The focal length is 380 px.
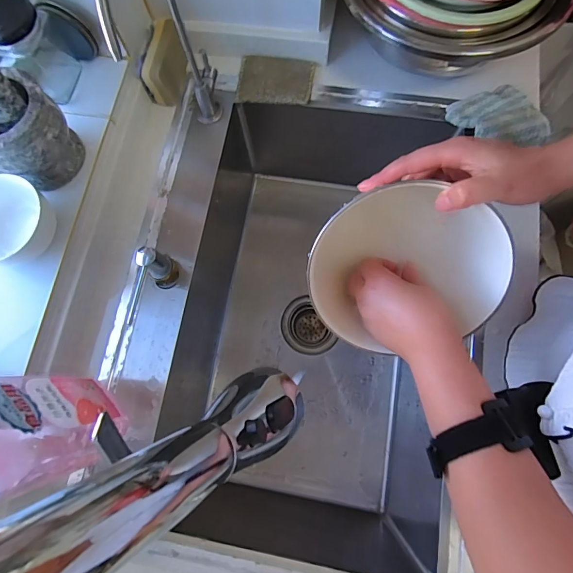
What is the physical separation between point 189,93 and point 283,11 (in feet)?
0.58

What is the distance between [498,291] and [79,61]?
24.21 inches

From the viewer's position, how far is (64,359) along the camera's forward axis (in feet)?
1.60

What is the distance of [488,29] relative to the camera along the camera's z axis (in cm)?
47.9

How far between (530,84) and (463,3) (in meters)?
0.18

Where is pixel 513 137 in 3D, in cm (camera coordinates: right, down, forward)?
(31.4, -20.7, 53.7)

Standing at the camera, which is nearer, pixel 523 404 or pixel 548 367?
pixel 523 404

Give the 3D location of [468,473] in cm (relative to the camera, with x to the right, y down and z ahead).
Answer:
(12.5, 12.9, 27.1)

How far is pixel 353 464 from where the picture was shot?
2.127 ft

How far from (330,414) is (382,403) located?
9.4 cm

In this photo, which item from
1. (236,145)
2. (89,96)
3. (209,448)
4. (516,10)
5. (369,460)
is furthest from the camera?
(236,145)

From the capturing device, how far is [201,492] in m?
0.15

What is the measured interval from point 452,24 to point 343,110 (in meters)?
0.17

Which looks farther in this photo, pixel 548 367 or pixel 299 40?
pixel 299 40

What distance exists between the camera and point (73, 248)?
489 millimetres

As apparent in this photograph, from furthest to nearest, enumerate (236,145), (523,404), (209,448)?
(236,145) > (523,404) > (209,448)

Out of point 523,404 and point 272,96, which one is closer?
point 523,404

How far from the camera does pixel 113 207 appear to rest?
525 millimetres

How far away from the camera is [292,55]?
1.912 feet

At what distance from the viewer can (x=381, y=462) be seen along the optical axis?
65.4cm

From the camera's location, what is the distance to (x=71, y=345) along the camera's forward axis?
1.635ft

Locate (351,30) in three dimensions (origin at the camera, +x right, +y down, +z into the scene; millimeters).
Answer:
(97, -389, 576)

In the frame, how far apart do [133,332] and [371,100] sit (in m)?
0.49
